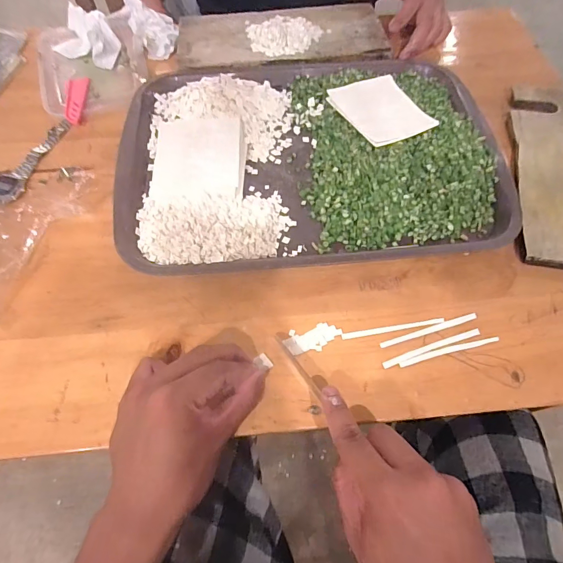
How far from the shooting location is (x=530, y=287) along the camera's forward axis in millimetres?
366

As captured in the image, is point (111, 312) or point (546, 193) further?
point (546, 193)

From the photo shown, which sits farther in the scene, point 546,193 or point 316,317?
point 546,193

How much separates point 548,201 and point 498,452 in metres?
0.275

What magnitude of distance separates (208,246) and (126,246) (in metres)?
0.083

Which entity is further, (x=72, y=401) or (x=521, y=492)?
(x=521, y=492)

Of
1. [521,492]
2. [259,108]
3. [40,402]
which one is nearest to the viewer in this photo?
[40,402]

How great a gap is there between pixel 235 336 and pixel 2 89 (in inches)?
18.67

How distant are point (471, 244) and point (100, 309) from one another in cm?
37.4

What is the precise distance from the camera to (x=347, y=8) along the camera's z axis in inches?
22.22

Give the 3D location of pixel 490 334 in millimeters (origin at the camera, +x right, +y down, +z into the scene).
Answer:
(192, 49, 344)

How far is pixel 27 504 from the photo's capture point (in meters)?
0.945

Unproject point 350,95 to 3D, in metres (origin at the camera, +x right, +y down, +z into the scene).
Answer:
(0.082, -0.221, 0.447)

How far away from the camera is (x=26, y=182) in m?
0.426

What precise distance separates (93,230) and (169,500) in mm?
269

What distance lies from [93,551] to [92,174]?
36.4cm

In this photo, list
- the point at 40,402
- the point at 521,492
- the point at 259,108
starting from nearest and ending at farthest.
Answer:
1. the point at 40,402
2. the point at 521,492
3. the point at 259,108

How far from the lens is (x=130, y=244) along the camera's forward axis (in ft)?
1.227

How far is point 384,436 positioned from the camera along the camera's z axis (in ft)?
0.859

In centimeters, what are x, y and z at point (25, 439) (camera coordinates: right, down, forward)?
(-20.7, 12.7, 30.4)

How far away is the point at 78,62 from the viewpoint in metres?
0.521

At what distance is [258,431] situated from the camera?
1.012ft

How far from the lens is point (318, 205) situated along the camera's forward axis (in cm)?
39.8
